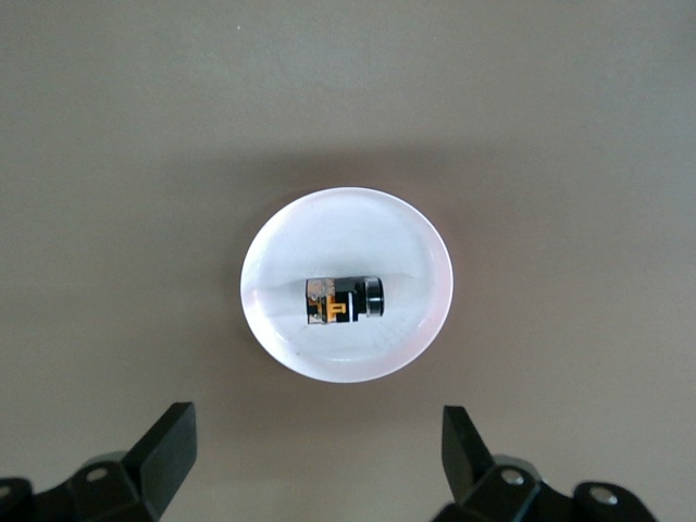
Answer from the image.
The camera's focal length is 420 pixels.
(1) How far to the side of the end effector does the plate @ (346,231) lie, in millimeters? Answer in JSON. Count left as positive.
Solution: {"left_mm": -9}
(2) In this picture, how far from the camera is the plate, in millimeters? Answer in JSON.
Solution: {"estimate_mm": 365}
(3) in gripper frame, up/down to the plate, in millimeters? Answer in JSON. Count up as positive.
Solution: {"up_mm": 63}
